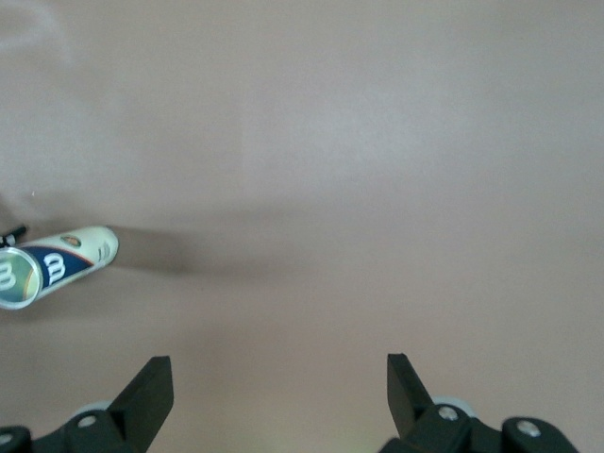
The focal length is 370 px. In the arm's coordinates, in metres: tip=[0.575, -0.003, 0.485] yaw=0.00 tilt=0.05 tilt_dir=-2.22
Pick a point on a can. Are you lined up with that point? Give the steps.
Can: at (39, 266)
Where the gripper would land: (303, 219)
Error right in the image ≈ -0.325 m
Error up in the image ≈ -0.028 m
Image right, in the arm's axes = (cos(yaw), sin(yaw)) = (cos(0.00), sin(0.00)) = (1.000, 0.000)
Image up, in the arm's axes = (-sin(yaw), cos(yaw)) = (0.000, 1.000)
Move = error right × image right + error up × image up = -0.325 × (1.000, 0.000) + (-0.028) × (0.000, 1.000) = (-0.325, -0.028) m
Target = tip + move = (0.575, -0.003) + (-0.325, -0.028) = (0.250, -0.031) m
Length of the move = √((-0.325)² + (-0.028)²) = 0.326 m
Lined up (within 0.02 m)? 0.326 ≥ 0.02, so no
